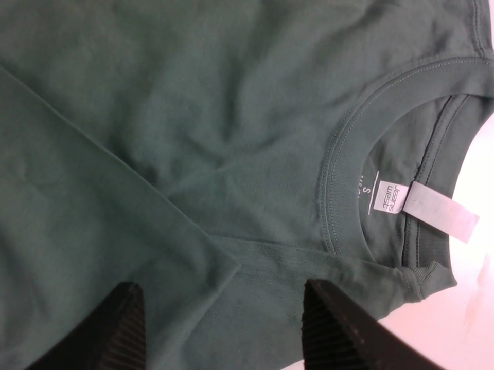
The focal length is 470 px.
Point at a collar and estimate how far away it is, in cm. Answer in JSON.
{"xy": [342, 164], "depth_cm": 31.0}
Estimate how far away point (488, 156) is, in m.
0.330
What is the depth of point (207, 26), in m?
0.293
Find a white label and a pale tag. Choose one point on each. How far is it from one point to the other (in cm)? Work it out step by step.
White label: pixel (390, 198), depth: about 31.5 cm
Pale tag: pixel (439, 214), depth: about 31.0 cm
Offset across the image: about 3.2 cm
Depth offset = 31.5 - 31.0 = 0.5 cm
Distance = sqrt(offset across the image^2 + depth offset^2) = sqrt(3.2^2 + 0.5^2) = 3.2 cm
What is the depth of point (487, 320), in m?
0.333
